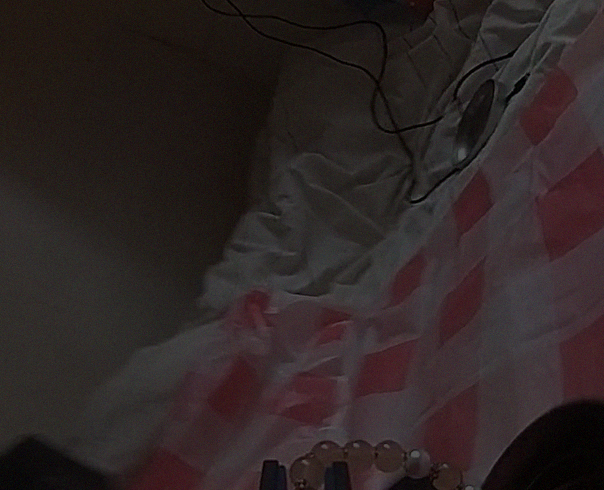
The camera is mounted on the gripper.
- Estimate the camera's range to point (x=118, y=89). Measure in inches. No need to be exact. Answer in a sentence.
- Judging by eye, point (x=118, y=89) is 46 inches from the camera.
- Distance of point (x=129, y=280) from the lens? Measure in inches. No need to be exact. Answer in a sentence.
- Measured from the camera, point (x=129, y=280) is 38 inches away.
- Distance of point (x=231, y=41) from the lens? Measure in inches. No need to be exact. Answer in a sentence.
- Point (x=231, y=41) lies at roughly 49 inches from the camera.
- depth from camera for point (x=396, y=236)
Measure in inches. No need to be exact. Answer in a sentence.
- The camera sees point (x=396, y=236) at a depth of 27 inches.
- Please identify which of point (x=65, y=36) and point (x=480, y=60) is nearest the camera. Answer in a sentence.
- Between point (x=65, y=36) and point (x=480, y=60), the one closer to the camera is point (x=480, y=60).
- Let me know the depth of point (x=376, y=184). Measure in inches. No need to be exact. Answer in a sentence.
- The range from the camera to point (x=376, y=184) is 31 inches.
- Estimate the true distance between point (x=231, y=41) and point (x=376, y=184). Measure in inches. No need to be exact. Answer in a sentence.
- A string stretched from point (x=231, y=41) to point (x=376, y=184) would measure 25 inches.
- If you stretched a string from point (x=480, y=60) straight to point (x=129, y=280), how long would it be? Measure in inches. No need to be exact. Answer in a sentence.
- The straight-line distance between point (x=480, y=60) and point (x=129, y=280) is 26 inches.
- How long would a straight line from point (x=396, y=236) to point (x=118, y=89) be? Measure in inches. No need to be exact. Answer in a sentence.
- As the crow flies, point (x=396, y=236) to point (x=118, y=89) is 31 inches.
